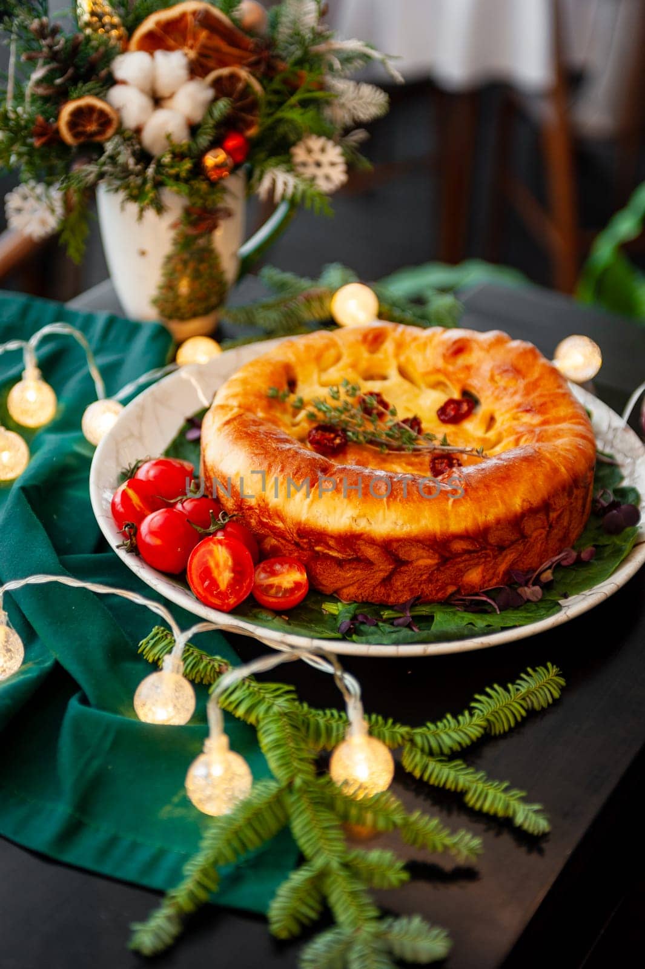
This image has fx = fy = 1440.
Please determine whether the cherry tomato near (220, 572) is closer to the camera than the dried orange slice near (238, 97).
yep
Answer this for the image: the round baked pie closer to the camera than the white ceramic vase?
yep
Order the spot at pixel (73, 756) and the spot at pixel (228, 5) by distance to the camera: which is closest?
the spot at pixel (73, 756)
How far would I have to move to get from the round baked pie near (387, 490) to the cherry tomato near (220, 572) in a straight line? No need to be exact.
roughly 104mm
